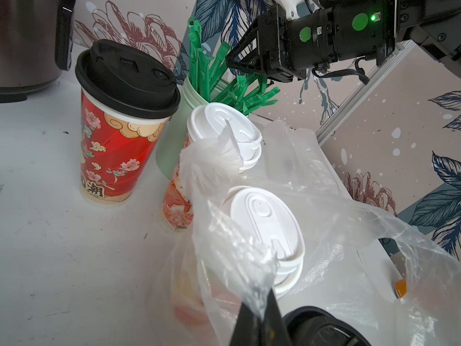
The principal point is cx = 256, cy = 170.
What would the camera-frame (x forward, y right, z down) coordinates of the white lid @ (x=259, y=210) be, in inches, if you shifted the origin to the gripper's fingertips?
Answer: [3.1, 0.1, -0.7]
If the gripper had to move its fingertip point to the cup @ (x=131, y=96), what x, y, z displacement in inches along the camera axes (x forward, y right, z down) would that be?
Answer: [3.5, -4.2, -4.3]
